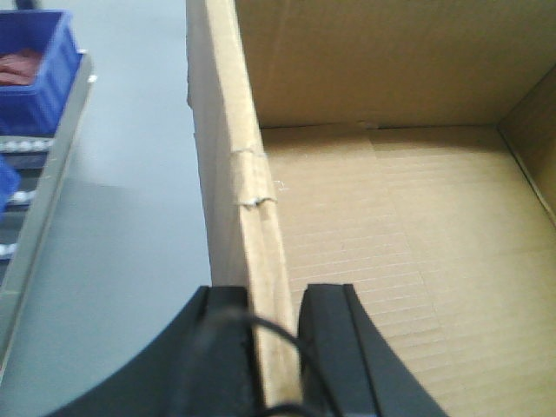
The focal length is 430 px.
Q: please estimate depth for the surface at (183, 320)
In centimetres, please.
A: 9.2
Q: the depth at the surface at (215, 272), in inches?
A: 6.7
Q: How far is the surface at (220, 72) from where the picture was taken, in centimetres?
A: 12.5
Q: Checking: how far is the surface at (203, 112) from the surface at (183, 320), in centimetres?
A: 9.4
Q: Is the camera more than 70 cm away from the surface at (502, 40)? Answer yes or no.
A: no
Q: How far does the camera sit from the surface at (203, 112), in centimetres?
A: 16.6
